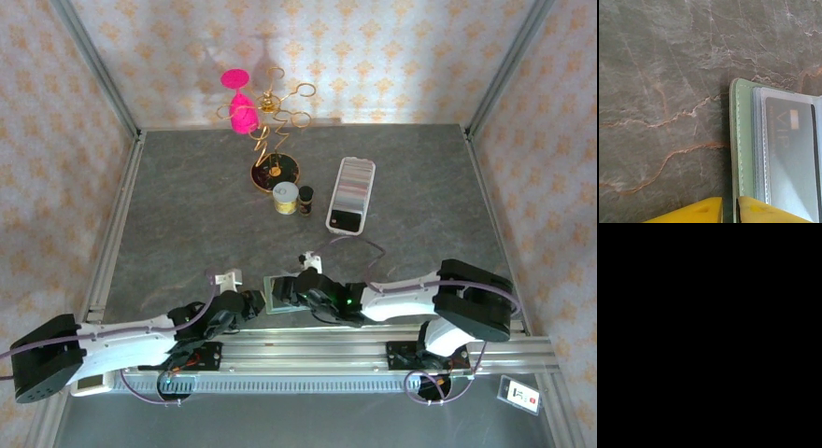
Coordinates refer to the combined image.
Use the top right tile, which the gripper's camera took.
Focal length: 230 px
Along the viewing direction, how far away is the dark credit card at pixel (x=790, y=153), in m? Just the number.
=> 0.120
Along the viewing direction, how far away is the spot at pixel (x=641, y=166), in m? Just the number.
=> 0.083
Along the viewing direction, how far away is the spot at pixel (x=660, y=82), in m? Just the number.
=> 0.092
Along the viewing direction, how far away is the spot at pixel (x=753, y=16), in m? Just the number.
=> 0.134
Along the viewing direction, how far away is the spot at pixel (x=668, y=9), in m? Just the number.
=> 0.099
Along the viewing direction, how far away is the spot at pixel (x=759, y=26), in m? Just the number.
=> 0.136
